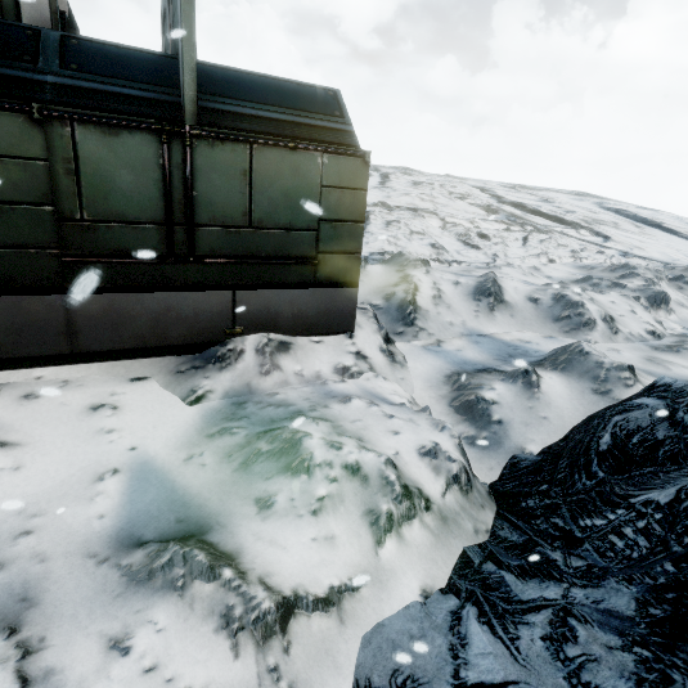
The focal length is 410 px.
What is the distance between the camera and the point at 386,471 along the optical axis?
3362 mm

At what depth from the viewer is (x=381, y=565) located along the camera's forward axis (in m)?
3.04

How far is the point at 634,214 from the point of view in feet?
105

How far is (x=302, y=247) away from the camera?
544cm

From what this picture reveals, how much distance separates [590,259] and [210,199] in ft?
50.4

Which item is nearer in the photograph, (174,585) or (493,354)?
(174,585)

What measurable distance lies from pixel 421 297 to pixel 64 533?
6.70 m

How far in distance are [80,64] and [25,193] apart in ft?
5.50

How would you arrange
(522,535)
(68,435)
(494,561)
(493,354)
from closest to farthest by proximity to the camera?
(494,561)
(522,535)
(68,435)
(493,354)

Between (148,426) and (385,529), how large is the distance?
8.81 feet

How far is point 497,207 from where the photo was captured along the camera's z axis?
2290 centimetres

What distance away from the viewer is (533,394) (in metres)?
5.30

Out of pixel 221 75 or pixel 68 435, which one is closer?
pixel 68 435

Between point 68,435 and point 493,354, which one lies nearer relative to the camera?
point 68,435

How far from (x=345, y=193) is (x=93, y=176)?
114 inches

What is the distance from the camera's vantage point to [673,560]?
9.23 feet

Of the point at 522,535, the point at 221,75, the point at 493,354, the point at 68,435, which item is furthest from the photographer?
the point at 493,354

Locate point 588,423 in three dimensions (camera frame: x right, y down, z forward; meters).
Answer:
(2.71, 0.87, 4.59)

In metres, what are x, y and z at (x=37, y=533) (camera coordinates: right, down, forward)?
(-2.21, 1.36, 3.09)

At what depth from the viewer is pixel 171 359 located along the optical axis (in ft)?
17.6

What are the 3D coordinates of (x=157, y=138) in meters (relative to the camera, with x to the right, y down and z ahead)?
(-2.00, -2.22, 4.33)

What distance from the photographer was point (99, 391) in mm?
4770

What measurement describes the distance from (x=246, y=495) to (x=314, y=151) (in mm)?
4029
